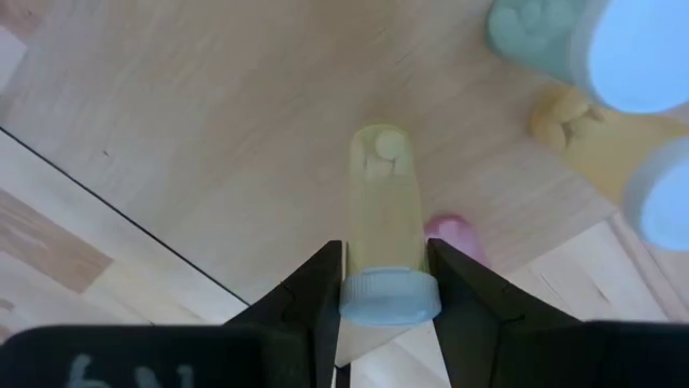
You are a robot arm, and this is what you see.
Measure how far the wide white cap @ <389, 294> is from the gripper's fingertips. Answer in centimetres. 2.6 centimeters
